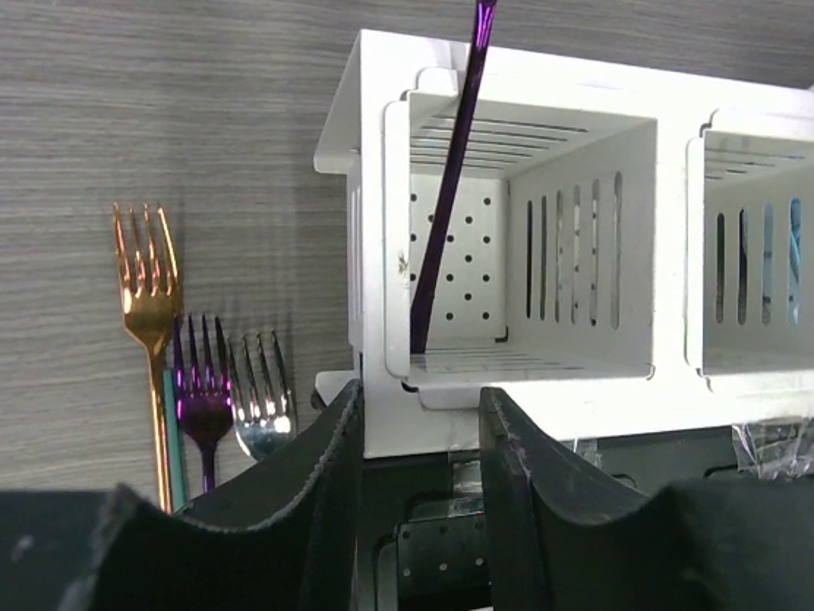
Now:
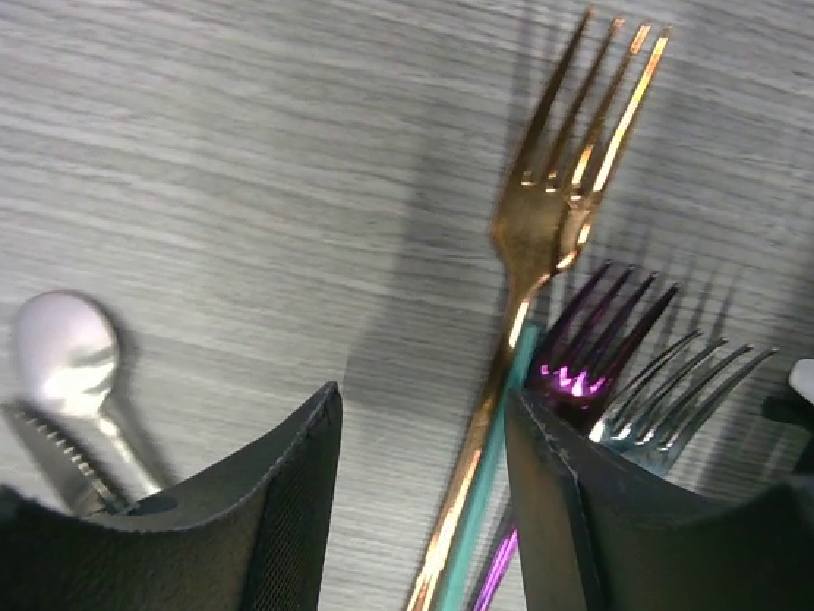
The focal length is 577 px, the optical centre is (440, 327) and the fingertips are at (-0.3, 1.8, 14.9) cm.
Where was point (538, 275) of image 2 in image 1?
[159, 341]
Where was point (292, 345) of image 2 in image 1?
[16, 433]
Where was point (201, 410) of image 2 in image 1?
out of view
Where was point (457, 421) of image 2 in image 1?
[147, 447]
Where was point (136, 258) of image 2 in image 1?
out of view
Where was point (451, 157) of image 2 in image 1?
[85, 292]
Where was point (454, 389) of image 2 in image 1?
[138, 426]
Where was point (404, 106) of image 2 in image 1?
[49, 273]
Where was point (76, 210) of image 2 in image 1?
out of view
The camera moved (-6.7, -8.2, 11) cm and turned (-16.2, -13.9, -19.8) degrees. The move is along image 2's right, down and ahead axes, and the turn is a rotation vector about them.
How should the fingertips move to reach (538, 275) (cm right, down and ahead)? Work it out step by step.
In image 1: (159, 341)
Lens distortion: small
With the camera's turn undone = (159, 341) rotated by (16.2, 13.9, 19.8) degrees = (344, 111)
Shift in x = 344 - 538 = -194 px
Pixels from centre = 344 - 440 = -96 px
Depth = (focal length * move right - pixels from centre * move ahead) / shift = (577 * (-6.7) - (-96) * 11) / (-194) = (-3865.9 - (-1056)) / (-194) = -2809.9 / (-194) = 14.5 cm
Right of the camera = (x - centre x) * depth / focal length = (538 - 440) * 14.5 / 577 = 2.5 cm
Down from the camera = (y - centre y) * depth / focal length = (275 - 327) * 14.5 / 577 = -1.3 cm
Offset = (right, down, depth) - fingertips = (2.5, -1.3, 14.5) - (-0.3, 1.8, 14.9) = (2.8, -3.1, -0.4) cm
Is that point where the fingertips would close? no
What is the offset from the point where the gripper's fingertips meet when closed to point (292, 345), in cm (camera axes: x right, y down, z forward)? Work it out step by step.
In image 1: (16, 433)
Lens distortion: small
With the camera's turn undone = (16, 433) rotated by (16.2, 13.9, 19.8) degrees = (212, 157)
Shift in y = 157 - 345 = -188 px
Pixels from centre = 157 - 327 = -170 px
Depth = (focal length * move down - pixels from centre * move ahead) / shift = (577 * (-8.2) - (-170) * 11) / (-188) = (-4731.4 - (-1870)) / (-188) = -2861.4 / (-188) = 15.2 cm
Right of the camera = (x - centre x) * depth / focal length = (292 - 440) * 15.2 / 577 = -3.9 cm
Down from the camera = (y - centre y) * depth / focal length = (345 - 327) * 15.2 / 577 = 0.5 cm
Offset = (right, down, depth) - fingertips = (-3.9, 0.5, 15.2) - (-0.3, 1.8, 14.9) = (-3.6, -1.3, 0.3) cm
Is that point where the fingertips would close? maybe
